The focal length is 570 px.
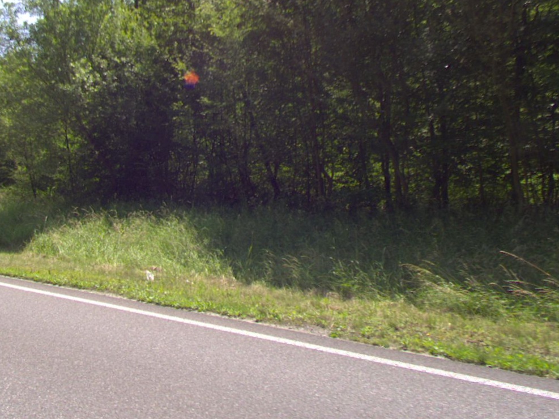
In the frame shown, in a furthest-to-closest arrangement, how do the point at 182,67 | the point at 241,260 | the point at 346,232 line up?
the point at 182,67, the point at 346,232, the point at 241,260

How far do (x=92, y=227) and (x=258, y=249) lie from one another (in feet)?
13.4

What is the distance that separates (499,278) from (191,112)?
9715 mm

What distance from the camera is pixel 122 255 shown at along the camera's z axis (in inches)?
419

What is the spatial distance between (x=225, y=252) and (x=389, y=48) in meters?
5.34

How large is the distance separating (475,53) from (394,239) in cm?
382

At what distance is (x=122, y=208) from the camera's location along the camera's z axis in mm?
14952

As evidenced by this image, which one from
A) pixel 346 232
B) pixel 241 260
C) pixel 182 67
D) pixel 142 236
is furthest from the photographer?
pixel 182 67

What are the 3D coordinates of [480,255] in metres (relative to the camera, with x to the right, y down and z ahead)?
(2.81, 0.63, 8.91)

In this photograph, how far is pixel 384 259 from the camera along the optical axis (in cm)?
955

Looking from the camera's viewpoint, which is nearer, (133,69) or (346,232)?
(346,232)

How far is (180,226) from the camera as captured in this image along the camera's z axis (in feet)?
39.5

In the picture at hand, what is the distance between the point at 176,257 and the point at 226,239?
1248mm

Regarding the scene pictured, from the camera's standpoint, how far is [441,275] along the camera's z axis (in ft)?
27.1

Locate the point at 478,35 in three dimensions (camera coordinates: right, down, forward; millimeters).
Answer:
(3746, -3271, 11644)

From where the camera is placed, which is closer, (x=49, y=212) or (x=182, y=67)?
(x=182, y=67)

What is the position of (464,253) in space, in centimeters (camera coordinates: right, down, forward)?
(275, 63, 941)

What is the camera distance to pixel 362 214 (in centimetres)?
1165

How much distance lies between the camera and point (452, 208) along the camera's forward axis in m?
13.0

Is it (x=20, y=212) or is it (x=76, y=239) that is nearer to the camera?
(x=76, y=239)

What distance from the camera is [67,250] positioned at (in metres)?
11.0

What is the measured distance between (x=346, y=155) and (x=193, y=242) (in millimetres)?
4660

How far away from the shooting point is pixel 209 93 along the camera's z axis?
1578 cm
